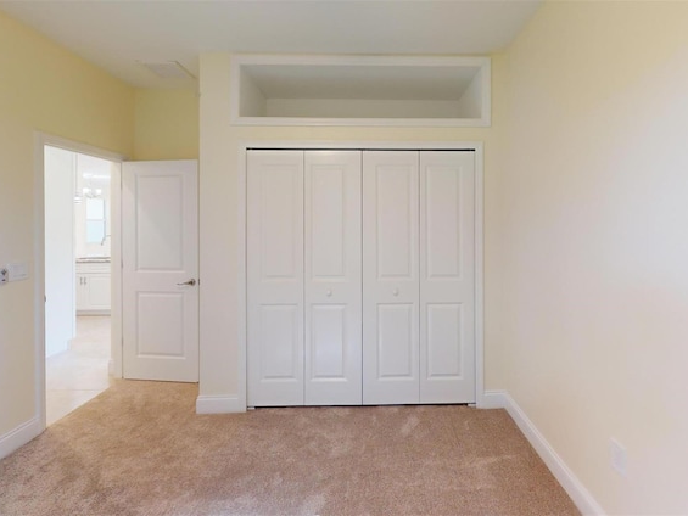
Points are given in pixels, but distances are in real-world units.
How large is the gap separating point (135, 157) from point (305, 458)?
3.13 meters

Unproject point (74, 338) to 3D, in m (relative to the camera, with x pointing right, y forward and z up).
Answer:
(-3.61, 4.92, -1.09)

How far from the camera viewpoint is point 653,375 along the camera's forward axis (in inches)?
51.2

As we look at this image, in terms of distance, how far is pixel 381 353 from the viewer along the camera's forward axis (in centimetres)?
283

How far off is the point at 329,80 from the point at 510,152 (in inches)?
60.7

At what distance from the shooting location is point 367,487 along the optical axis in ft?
6.33

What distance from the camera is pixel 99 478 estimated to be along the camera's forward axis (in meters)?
2.05

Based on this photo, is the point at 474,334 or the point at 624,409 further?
the point at 474,334

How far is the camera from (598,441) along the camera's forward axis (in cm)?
162

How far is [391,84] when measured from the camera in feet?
9.69

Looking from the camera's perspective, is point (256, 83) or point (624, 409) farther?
point (256, 83)

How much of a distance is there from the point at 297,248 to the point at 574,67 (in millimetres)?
2052

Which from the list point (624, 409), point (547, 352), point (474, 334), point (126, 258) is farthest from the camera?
point (126, 258)

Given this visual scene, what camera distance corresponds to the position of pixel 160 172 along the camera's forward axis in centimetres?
333

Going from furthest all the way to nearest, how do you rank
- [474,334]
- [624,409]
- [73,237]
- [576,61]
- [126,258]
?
[73,237] > [126,258] > [474,334] > [576,61] > [624,409]

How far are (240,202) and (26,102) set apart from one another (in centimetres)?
148

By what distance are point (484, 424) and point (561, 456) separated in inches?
25.2

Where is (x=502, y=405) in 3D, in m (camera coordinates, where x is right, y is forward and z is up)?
(1.24, 2.75, -1.15)

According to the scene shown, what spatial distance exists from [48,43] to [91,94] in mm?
440

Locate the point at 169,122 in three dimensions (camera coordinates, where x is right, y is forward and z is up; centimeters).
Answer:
(-167, 349, 131)

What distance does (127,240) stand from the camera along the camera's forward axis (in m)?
3.37

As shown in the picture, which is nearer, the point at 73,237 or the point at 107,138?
the point at 107,138

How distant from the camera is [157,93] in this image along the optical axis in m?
3.49
